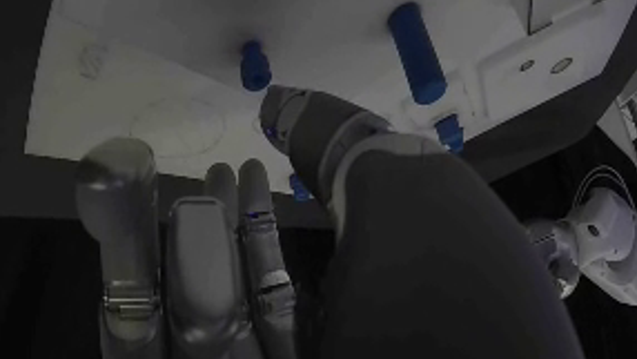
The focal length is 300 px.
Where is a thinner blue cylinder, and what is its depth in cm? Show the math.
Pixel: (417, 56)
Edges: (400, 7), (434, 102)
Size in the image = √((434 - 400)² + (102 - 7)²) = 101 px
Real size ≈ 3.8 cm
Depth = focal length × real size / size in the image = 300 × 3.8 / 101 = 11.3 cm
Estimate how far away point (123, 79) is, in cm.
11.4
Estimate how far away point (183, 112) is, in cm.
15.3
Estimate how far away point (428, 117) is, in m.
0.25
